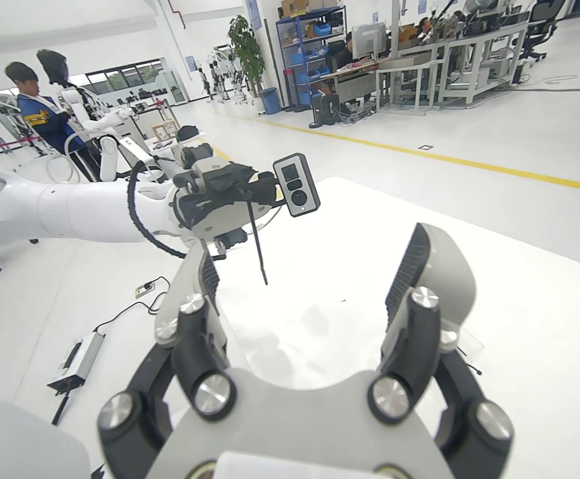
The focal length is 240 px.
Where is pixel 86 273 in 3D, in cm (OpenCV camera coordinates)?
(-164.4, 27.1, 201.6)

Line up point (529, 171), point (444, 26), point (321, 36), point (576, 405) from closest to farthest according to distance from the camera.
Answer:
point (576, 405)
point (529, 171)
point (444, 26)
point (321, 36)

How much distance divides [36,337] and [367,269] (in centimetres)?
210.9

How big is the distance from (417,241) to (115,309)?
76.94 inches

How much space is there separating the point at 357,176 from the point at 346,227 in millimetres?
1820

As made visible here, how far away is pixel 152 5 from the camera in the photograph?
5.08 metres

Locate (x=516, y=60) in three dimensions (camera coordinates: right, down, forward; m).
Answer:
(3.170, -2.490, 2.950)

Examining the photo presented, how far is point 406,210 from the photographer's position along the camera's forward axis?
0.64 metres

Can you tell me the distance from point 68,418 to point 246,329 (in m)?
1.26

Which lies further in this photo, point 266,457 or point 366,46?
point 366,46

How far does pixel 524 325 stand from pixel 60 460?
64.9 cm

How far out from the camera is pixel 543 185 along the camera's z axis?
155.6cm

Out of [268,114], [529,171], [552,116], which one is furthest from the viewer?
[268,114]

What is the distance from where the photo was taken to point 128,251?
2135 mm

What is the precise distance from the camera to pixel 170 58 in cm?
553.6

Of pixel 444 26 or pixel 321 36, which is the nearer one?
pixel 444 26

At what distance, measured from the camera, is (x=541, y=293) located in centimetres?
38.4

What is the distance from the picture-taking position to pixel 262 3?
382.9 cm

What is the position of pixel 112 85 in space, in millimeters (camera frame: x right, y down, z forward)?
(-3852, -3374, 5209)

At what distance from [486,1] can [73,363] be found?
188.65 inches

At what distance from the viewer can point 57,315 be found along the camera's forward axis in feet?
5.55

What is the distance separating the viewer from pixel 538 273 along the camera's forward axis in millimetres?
411
